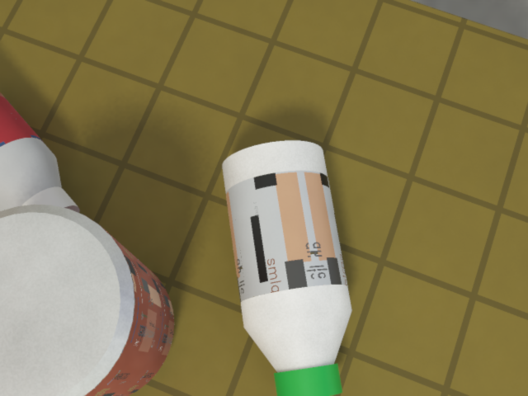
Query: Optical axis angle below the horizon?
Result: roughly 75°
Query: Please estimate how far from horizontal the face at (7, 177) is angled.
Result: roughly 27°
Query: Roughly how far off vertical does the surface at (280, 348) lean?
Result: roughly 45°
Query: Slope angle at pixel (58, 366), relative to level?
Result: roughly 0°
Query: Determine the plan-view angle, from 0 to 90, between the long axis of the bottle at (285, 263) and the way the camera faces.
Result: roughly 8°
